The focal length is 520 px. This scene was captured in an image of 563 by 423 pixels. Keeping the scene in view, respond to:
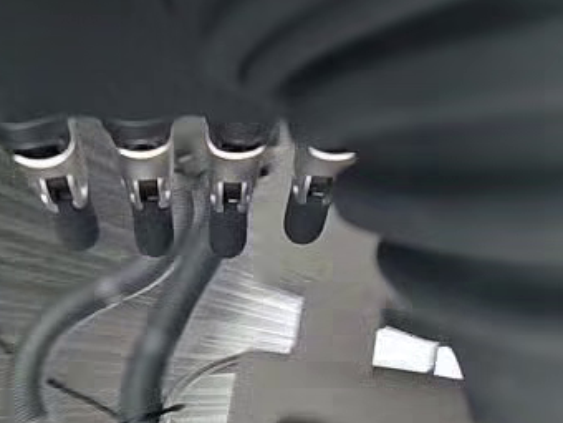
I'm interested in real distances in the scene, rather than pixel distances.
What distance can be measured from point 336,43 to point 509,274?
37 millimetres

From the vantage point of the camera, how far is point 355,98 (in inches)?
2.66

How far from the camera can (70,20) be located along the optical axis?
0.071 m

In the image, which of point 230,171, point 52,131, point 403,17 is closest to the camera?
point 403,17

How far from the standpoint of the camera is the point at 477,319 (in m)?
0.073

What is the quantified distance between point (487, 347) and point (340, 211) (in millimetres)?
31

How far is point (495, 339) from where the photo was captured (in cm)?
7.3

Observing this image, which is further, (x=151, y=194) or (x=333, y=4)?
(x=151, y=194)

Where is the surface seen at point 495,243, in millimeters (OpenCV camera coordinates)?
(27, 4, 68)

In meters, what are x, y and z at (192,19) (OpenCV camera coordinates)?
(-0.011, -0.024, 0.068)

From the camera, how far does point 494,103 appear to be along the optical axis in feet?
0.191

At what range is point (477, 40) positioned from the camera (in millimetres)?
56

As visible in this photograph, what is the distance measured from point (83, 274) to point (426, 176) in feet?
2.638

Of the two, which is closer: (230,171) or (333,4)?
(333,4)

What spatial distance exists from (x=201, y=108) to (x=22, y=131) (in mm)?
40

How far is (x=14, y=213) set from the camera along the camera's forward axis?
27.39 inches

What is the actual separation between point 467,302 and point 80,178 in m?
0.108

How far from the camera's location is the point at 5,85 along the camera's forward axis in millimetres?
84

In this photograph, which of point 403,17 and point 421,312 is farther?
point 421,312

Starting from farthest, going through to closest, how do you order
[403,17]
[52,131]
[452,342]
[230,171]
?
[230,171]
[52,131]
[452,342]
[403,17]

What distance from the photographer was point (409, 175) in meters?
0.072

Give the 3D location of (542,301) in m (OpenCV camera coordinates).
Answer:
(0.033, 0.012, 0.068)
